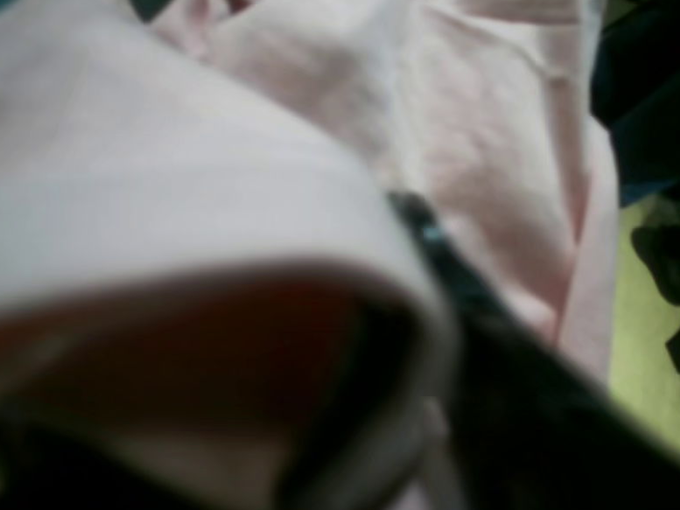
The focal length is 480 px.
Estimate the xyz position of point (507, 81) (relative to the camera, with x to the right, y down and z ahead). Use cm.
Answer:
(6.1, -6.3, 16.9)

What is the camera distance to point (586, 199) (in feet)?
0.548

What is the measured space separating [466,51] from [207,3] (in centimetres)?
8.9

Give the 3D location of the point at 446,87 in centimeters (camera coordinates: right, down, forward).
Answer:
(3.9, -6.0, 17.1)

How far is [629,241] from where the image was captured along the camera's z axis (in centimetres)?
155.2

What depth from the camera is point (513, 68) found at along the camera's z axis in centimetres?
17.0

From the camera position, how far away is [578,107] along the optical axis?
17.1 cm

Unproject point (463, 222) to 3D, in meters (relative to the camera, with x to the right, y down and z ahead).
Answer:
(0.045, -0.012, 0.169)

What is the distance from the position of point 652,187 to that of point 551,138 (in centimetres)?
82.5

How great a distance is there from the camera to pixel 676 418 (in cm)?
145.2

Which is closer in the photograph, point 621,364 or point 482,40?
point 482,40

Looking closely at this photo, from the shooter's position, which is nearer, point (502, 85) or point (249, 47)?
point (249, 47)

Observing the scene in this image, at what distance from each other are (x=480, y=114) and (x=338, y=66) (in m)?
0.062

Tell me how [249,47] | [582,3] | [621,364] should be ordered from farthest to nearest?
[621,364], [582,3], [249,47]

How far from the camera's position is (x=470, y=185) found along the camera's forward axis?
6.63 inches

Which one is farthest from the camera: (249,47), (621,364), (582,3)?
(621,364)

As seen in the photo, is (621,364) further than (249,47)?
Yes

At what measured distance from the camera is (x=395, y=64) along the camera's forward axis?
6.41 inches

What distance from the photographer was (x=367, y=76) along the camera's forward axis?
0.135 m

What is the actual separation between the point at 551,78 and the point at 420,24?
0.052 meters

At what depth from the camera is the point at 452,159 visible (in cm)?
16.9

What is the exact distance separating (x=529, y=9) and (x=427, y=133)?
6.1cm

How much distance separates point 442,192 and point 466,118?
0.028 metres
